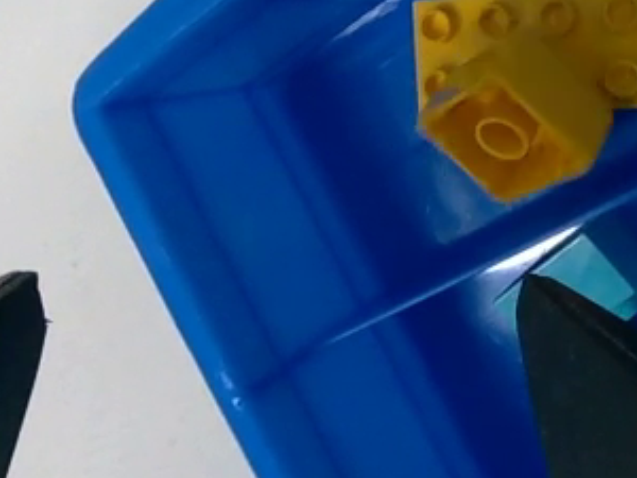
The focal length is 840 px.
pixel [453, 77] distance from viewpoint:
20.7 centimeters
range to pixel [192, 37]:
19.7 centimeters
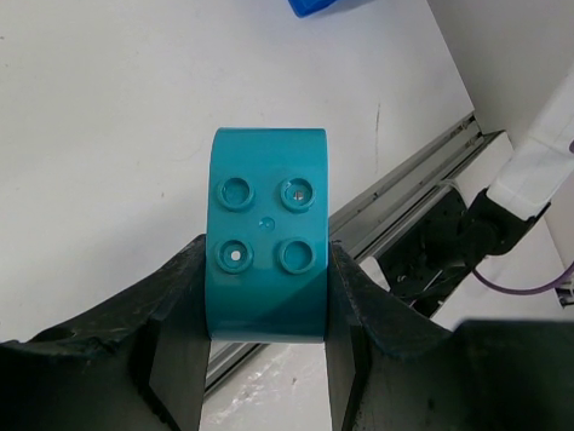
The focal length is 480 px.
pixel [218, 165] distance from viewpoint:
12.8 centimeters
range to pixel [463, 5]:
74.0 centimeters
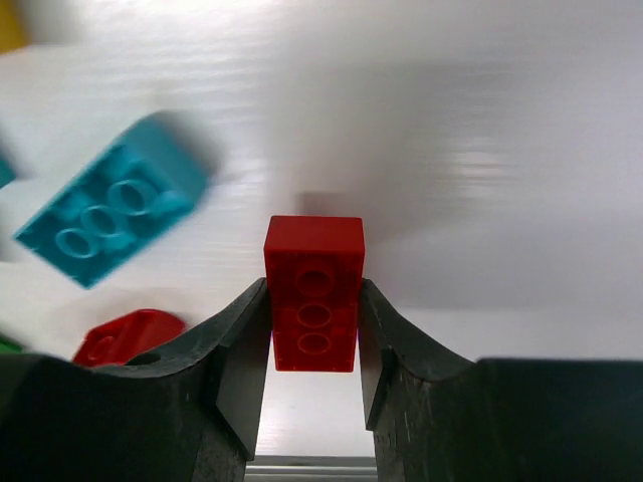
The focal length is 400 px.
pixel [307, 246] distance from viewpoint:
12.5 centimeters
range to pixel [300, 325]:
14.3 centimeters
